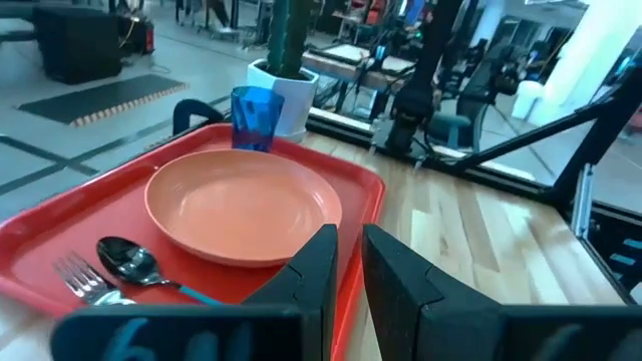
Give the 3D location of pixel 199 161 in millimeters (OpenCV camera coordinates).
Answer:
(-185, -32, 484)

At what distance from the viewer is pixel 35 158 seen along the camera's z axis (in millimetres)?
1918

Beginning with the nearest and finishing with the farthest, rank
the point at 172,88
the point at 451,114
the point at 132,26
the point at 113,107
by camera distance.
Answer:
the point at 451,114, the point at 113,107, the point at 172,88, the point at 132,26

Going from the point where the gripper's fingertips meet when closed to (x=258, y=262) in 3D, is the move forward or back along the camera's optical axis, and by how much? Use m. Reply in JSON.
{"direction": "forward", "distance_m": 0.224}

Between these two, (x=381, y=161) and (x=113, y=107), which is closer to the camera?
(x=381, y=161)

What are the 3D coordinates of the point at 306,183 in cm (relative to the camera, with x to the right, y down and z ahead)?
(-2.6, -0.1, 51.2)

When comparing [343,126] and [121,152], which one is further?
[121,152]

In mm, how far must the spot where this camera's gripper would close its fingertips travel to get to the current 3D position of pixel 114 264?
292

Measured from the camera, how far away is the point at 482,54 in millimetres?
2139

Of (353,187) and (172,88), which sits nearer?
(353,187)

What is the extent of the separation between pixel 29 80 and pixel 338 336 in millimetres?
3833

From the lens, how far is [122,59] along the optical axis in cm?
393.3

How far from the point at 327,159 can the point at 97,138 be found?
7.589ft

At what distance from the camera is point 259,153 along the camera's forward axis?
53.5 centimetres

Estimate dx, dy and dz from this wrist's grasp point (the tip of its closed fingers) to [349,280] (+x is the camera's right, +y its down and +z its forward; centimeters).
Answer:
(2.0, 9.1, 26.0)

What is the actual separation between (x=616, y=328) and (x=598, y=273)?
2.133 ft

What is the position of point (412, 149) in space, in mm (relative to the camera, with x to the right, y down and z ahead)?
(206, -77, 749)

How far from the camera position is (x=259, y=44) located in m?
5.67

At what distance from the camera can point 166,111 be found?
9.572ft

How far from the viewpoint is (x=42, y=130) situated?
7.234 ft

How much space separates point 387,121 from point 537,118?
4.69 m

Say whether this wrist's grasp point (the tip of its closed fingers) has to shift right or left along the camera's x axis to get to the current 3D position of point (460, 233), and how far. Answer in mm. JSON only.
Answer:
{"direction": "right", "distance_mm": 218}

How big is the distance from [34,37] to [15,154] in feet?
5.72

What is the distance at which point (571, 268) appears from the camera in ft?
1.69

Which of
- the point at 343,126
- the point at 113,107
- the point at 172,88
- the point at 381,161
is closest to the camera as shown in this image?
the point at 381,161

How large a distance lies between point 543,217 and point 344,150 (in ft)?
1.41

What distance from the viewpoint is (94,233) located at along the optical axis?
1.185 feet
